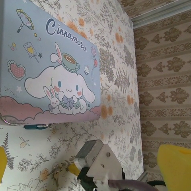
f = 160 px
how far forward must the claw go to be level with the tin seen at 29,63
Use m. approximately 0.084 meters
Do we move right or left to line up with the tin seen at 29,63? left
